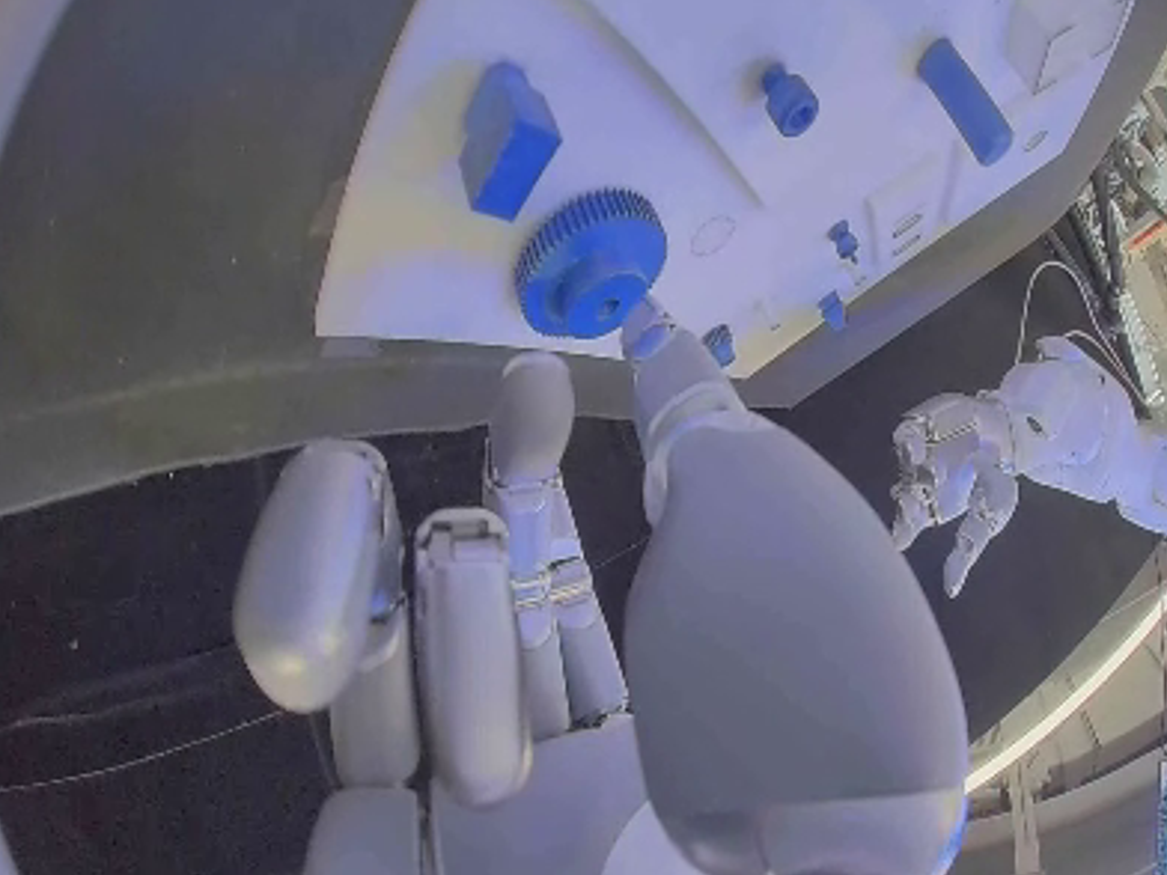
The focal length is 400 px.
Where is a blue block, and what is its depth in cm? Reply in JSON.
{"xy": [507, 138], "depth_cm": 6.5}
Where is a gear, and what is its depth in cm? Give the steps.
Location: (593, 260)
Endpoints: (536, 331), (642, 198)
Apparent span = sqrt((642 - 536)^2 + (331 - 198)^2) = 170 px
Physical span: about 5.5 cm
Distance = focal length * physical span / apparent span = 400 * 5.5 / 170 = 12.9 cm
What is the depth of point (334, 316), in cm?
10.7
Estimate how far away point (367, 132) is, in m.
0.067
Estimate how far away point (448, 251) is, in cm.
11.3
